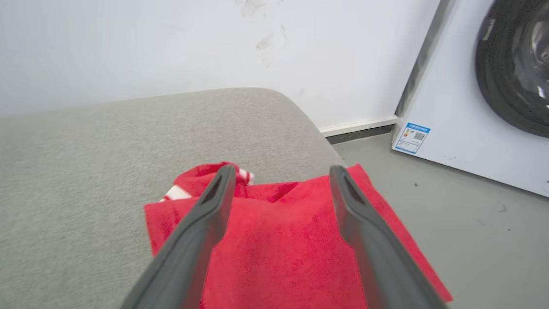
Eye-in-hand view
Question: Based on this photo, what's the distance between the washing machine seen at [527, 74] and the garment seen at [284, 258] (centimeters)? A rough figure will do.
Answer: 81

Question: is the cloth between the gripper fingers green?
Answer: no, the cloth is red with a bit of white.

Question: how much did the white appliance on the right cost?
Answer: there's no way to tell its price from this photo.

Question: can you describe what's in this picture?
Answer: two dark gripper fingers are over a crumpled red cloth with some white on it, lying on a grey surface, with a white wall behind and part of a white front-loading machine on the right.

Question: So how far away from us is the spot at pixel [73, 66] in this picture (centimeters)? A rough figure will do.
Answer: 49

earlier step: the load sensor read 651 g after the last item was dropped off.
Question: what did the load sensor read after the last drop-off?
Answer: 651 g

